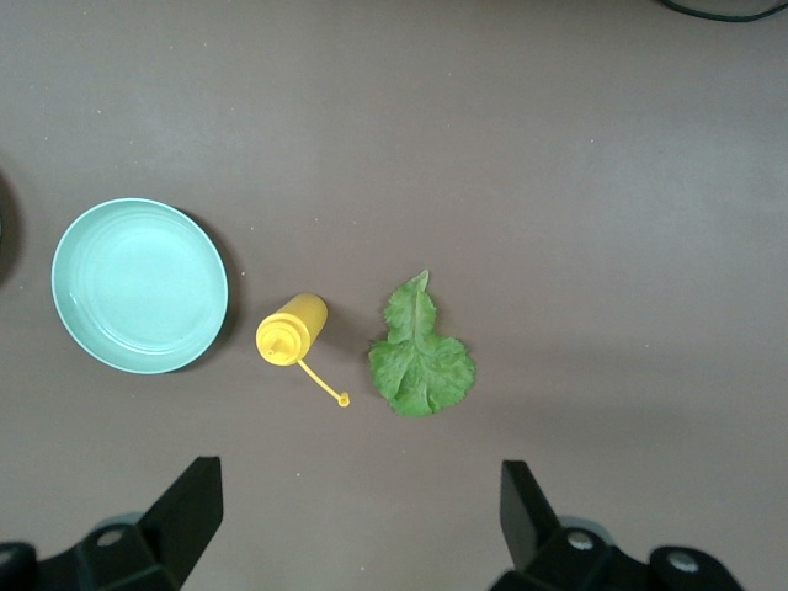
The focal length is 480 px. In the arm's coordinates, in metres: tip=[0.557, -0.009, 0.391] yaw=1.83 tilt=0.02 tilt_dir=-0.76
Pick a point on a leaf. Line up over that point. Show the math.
Leaf: at (422, 369)
Spot straight below the gripper: (391, 306)
Offset right in the image: about 0.035 m
Offset up in the image: about -0.074 m
Image right, in the arm's axes = (cos(yaw), sin(yaw)) = (cos(1.83), sin(1.83)) = (-0.256, 0.967)
Image up, in the arm's axes = (-sin(yaw), cos(yaw)) = (-0.967, -0.256)
Move = offset right * image right + offset up * image up = 0.035 * (-0.256, 0.967) + (-0.074) * (-0.967, -0.256) = (0.063, 0.053) m
New position = tip + move = (0.557, -0.009) + (0.063, 0.053) = (0.620, 0.044) m
Distance to move = sqrt(0.063^2 + 0.053^2) = 0.082 m
Lined up to begin with (within 0.02 m)? 0.082 >= 0.02, so no
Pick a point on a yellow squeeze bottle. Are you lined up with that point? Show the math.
Yellow squeeze bottle: at (286, 337)
Spot straight below the gripper: (391, 306)
Offset right in the image: about -0.086 m
Offset up in the image: about -0.005 m
Image right, in the arm's axes = (cos(yaw), sin(yaw)) = (cos(1.83), sin(1.83)) = (-0.256, 0.967)
Image up, in the arm's axes = (-sin(yaw), cos(yaw)) = (-0.967, -0.256)
Move = offset right * image right + offset up * image up = -0.086 * (-0.256, 0.967) + (-0.005) * (-0.967, -0.256) = (0.027, -0.082) m
New position = tip + move = (0.557, -0.009) + (0.027, -0.082) = (0.584, -0.091) m
Distance to move = sqrt(0.027^2 + (-0.082)^2) = 0.086 m
Lined up (within 0.02 m)? 0.086 >= 0.02, so no
